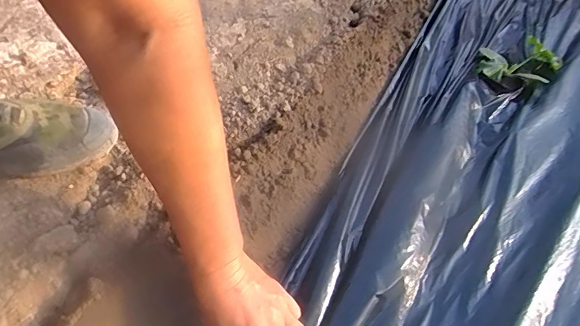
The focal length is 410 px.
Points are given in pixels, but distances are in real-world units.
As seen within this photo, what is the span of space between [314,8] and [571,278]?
0.562 metres

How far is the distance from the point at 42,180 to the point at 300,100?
33.1 cm

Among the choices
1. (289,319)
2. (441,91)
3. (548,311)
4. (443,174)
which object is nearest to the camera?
(289,319)

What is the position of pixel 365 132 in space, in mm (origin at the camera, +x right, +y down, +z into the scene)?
(117, -47, 624)

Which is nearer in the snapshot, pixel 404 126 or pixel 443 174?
pixel 443 174

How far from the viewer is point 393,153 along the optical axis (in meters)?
0.598

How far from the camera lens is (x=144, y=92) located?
0.934 ft

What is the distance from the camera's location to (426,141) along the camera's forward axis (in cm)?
60.8

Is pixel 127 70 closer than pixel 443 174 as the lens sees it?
Yes

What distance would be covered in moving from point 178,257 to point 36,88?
305 millimetres

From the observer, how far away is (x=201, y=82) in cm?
29.4

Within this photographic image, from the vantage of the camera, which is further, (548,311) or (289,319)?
(548,311)

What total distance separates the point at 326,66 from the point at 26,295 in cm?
47.1

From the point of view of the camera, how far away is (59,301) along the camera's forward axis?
387 mm

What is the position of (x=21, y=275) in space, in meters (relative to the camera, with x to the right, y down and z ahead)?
(-0.246, 0.103, 0.372)

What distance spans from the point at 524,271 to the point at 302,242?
270 mm

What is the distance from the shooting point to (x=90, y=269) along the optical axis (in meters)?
0.402

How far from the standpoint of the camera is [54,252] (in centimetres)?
39.4

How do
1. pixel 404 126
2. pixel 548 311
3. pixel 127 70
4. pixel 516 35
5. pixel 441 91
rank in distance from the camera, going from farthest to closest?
pixel 516 35, pixel 441 91, pixel 404 126, pixel 548 311, pixel 127 70

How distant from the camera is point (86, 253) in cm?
40.5

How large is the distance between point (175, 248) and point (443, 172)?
1.231ft

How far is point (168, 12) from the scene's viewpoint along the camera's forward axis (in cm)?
25.2

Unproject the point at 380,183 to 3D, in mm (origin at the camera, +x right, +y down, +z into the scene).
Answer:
(123, 27, 553)
